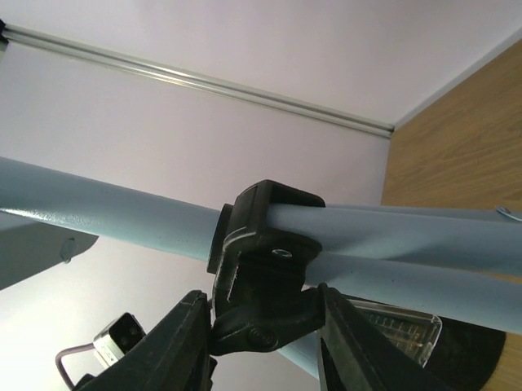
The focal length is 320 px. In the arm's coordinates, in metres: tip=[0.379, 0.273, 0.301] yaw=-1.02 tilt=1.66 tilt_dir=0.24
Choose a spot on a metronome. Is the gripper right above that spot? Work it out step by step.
Metronome: at (395, 329)
Spot straight below the gripper: (263, 306)
Offset right in the picture ~ -0.105 m (measured parallel to the ground, though from here the point appears right of the landing spot)
Offset up in the picture ~ 0.243 m (measured parallel to the ground, though from here the point appears below the landing spot)
Picture right, in the arm's axes = (cos(yaw), sin(yaw)) = (cos(-1.02), sin(-1.02)) = (0.523, -0.852)
Picture up, in the arm's axes = (-sin(yaw), cos(yaw)) = (0.852, 0.523)
Move = offset right * picture right + offset up * picture up = -0.105 * (0.523, -0.852) + 0.243 * (0.852, 0.523) = (0.152, 0.217) m
New position = tip + move = (0.379, 0.273) + (0.152, 0.217) = (0.531, 0.490) m
Length of the move = sqrt(0.152**2 + 0.217**2) = 0.265 m
Lined up (within 0.02 m)? 0.265 >= 0.02, so no
